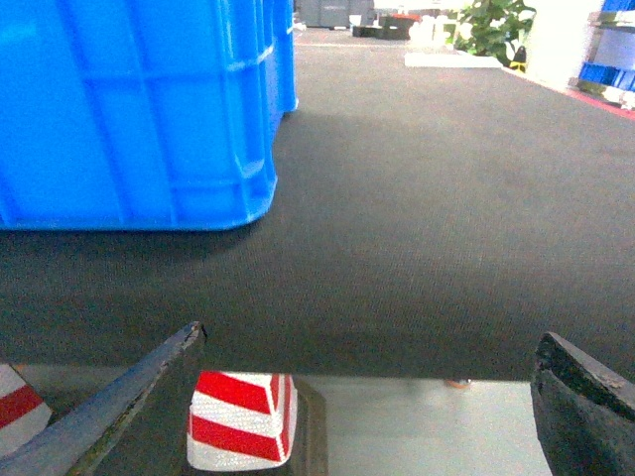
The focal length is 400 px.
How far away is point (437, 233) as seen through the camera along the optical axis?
244mm

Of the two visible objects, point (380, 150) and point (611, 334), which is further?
point (380, 150)

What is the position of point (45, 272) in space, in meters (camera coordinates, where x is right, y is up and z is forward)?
(-0.148, -0.014, 0.209)

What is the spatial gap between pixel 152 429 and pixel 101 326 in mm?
143

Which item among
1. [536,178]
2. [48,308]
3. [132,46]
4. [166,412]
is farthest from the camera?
[536,178]

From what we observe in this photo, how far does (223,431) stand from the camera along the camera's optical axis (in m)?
0.775

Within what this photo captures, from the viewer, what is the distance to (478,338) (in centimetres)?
19.5

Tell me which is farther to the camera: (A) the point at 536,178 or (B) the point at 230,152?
(A) the point at 536,178

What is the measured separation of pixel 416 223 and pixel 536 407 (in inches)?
6.46

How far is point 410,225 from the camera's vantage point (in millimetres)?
249

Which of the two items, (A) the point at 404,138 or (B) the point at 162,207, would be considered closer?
(B) the point at 162,207

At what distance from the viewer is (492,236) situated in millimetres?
242

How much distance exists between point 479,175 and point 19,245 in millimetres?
325

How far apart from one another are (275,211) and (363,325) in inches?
3.92

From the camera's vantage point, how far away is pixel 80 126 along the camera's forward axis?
189 millimetres

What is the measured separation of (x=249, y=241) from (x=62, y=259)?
101mm

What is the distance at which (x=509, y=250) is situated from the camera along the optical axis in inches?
9.15

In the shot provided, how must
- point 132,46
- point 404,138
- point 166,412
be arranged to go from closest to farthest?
point 166,412, point 132,46, point 404,138

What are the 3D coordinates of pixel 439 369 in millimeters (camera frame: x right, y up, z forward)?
(56, -61, 195)

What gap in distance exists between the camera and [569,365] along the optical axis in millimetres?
86

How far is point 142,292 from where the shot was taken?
200 millimetres

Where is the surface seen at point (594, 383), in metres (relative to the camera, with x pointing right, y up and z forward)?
(0.053, -0.027, 0.078)

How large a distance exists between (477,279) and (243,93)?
0.158 metres
